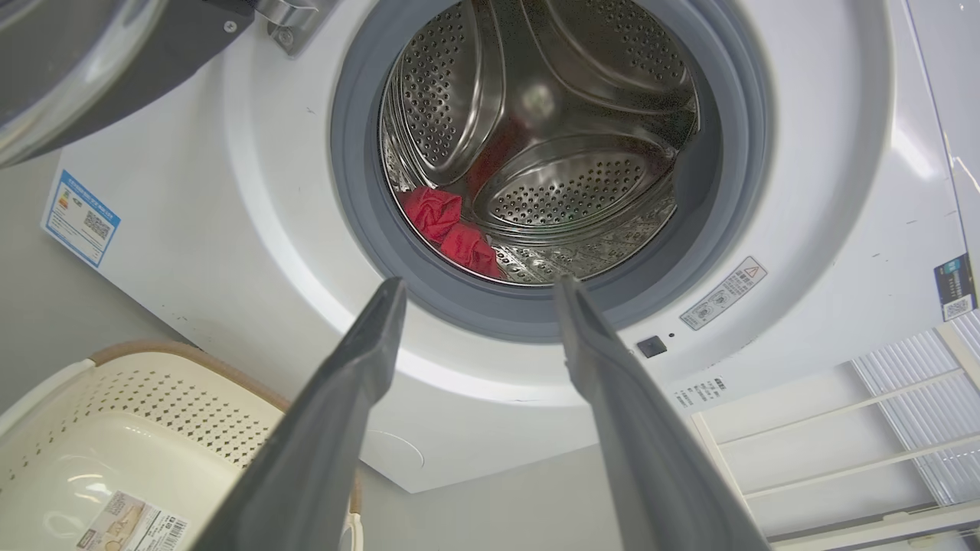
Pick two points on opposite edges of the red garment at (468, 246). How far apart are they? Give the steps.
True span ≈ 7.8 cm
Opposite edges: (446, 235), (496, 260)
Span in pixels = √((496 - 446)² + (260 - 235)²) = 56 px
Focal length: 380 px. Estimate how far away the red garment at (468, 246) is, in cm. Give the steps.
Depth = focal length · true span / span in pixels = 380 · 7.8 / 56 = 52.9 cm
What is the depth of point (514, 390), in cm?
43.8
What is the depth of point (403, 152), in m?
0.703
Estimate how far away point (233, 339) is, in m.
0.451
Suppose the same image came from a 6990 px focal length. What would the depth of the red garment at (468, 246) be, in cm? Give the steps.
Depth = focal length · true span / span in pixels = 6990 · 7.8 / 56 = 973.6 cm
